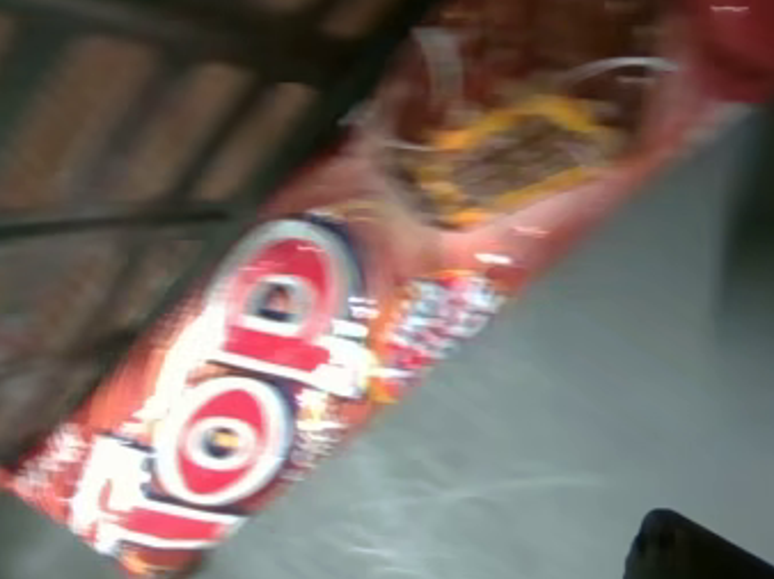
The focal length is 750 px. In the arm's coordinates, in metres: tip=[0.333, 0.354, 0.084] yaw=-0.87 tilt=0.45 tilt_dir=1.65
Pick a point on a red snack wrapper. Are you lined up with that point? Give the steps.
Red snack wrapper: at (536, 106)
Going straight down, the gripper lands at: (378, 412)
Gap right in the picture ~ 0.025 m
Gap up in the picture ~ 0.057 m
Picture right, in the arm's axes = (cos(yaw), sin(yaw)) = (cos(-0.87), sin(-0.87)) = (0.645, -0.764)
Picture up, in the arm's axes = (-sin(yaw), cos(yaw)) = (0.764, 0.645)
Move = gap right * picture right + gap up * picture up = 0.025 * (0.645, -0.764) + 0.057 * (0.764, 0.645) = (0.060, 0.018) m
Target = tip + move = (0.333, 0.354) + (0.060, 0.018) = (0.393, 0.372) m
Length of the move = sqrt(0.060**2 + 0.018**2) = 0.063 m
Lined up (within 0.02 m)? 0.063 >= 0.02, so no
